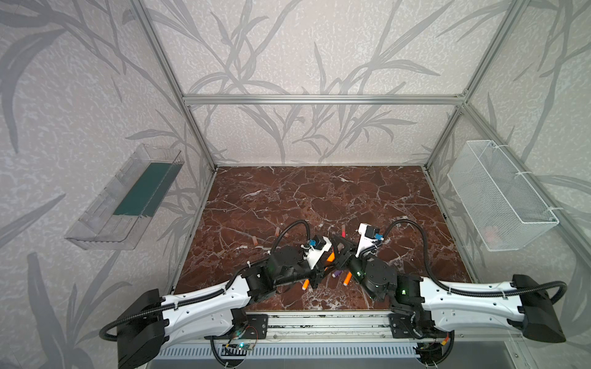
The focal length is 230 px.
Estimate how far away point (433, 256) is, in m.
0.919
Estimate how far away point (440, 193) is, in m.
1.175
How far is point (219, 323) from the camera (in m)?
0.595
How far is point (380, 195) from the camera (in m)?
1.115
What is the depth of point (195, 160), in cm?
112.7
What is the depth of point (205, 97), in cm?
95.9
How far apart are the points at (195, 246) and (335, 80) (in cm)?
89.9
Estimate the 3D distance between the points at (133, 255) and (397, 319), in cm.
89.5
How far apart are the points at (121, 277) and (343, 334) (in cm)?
71.4
